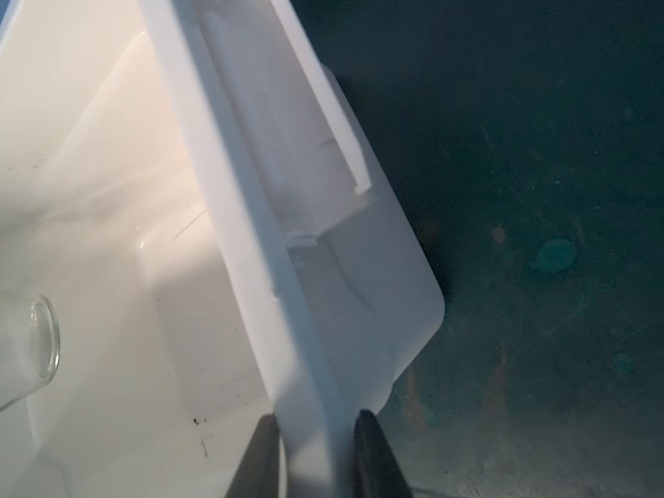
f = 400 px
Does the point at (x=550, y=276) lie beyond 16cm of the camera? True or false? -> True.
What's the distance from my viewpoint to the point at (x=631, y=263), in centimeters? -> 20.0
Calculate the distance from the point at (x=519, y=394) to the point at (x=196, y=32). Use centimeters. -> 22.8
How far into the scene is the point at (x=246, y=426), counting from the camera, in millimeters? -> 313
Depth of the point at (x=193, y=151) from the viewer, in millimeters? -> 104
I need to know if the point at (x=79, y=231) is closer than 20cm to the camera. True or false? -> False.
